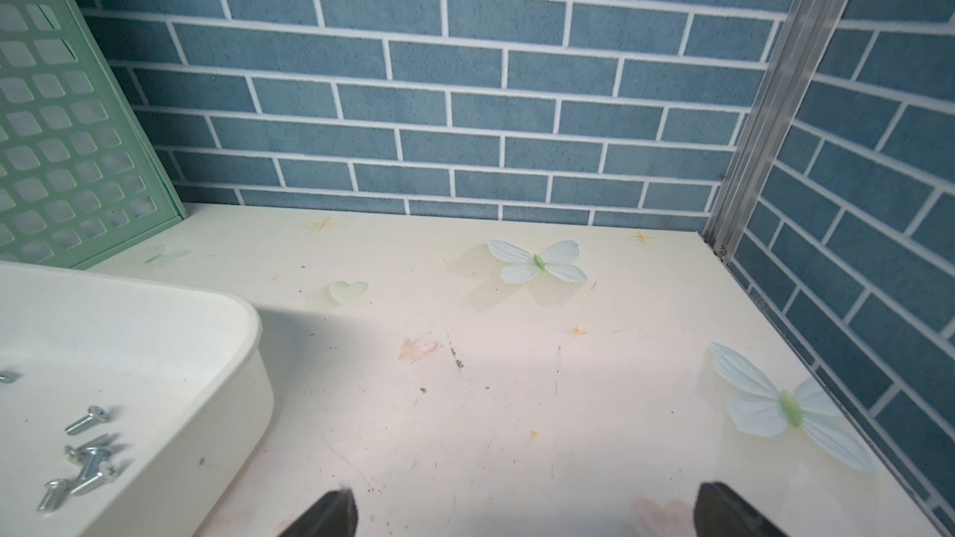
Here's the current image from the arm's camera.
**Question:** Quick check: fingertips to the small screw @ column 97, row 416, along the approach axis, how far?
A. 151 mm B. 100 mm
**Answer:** B

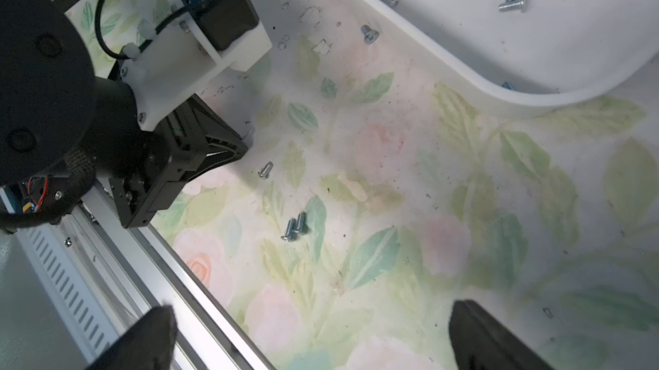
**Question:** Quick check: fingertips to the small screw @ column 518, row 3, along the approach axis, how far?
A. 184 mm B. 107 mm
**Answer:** A

